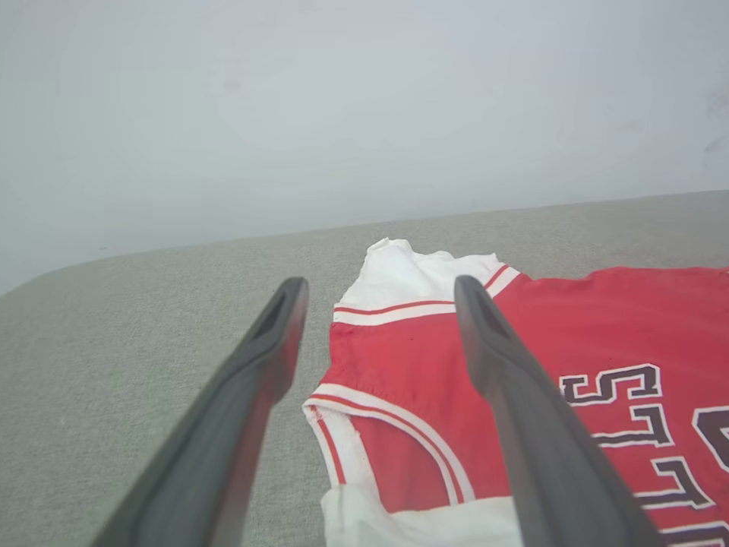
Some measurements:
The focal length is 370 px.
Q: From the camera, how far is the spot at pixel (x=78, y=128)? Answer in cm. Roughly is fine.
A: It's about 54 centimeters away.
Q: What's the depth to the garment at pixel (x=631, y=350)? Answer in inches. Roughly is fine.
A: It's about 10 inches away.
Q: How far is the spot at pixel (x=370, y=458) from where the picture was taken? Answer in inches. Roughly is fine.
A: Approximately 8 inches.
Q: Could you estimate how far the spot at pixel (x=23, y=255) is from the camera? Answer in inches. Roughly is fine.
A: 25 inches.
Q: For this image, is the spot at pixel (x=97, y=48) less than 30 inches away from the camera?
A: yes
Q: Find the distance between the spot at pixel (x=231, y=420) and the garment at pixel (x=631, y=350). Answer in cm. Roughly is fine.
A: I get 28 centimeters.
